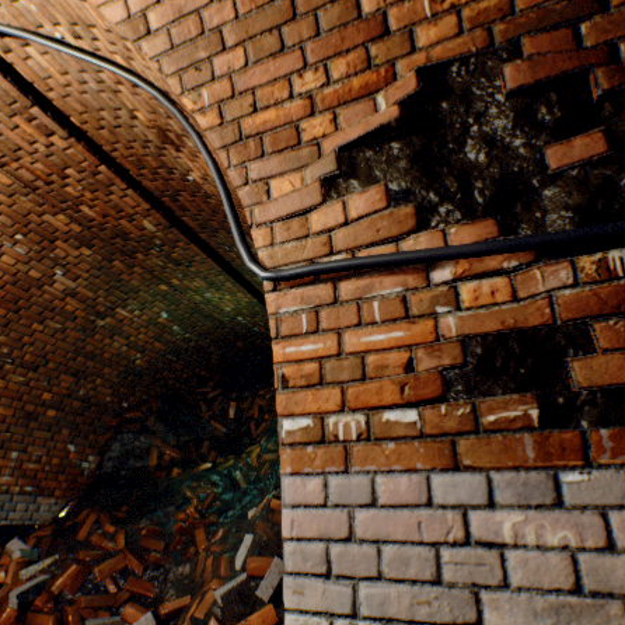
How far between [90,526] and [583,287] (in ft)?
15.7

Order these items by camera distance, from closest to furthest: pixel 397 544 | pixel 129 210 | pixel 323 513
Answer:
pixel 397 544
pixel 323 513
pixel 129 210

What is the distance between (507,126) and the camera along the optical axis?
1.48 metres

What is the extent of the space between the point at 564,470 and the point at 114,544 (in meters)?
4.32

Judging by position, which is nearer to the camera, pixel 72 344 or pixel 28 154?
pixel 28 154

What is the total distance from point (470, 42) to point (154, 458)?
6.23 meters

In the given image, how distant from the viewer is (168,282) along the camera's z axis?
210 inches

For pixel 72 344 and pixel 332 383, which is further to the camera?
pixel 72 344

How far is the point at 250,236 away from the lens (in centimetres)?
424

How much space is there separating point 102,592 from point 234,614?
4.37 feet

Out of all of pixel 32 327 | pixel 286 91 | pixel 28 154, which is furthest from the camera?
pixel 32 327

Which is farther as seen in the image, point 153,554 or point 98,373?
point 98,373

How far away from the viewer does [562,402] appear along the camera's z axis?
1236 mm

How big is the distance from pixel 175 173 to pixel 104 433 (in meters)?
4.35

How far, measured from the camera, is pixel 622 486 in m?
1.14

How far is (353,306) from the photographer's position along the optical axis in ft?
5.07

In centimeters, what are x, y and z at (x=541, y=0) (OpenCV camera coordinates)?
(72, -98, 147)

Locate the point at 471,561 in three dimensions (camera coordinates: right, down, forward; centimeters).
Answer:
(41, 64, 119)

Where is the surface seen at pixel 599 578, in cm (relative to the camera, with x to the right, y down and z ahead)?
(66, 62, 109)

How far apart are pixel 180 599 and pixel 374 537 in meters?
3.45

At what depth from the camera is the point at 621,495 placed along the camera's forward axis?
1134mm

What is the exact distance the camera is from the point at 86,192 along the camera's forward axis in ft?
12.5

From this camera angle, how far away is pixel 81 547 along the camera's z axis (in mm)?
4118
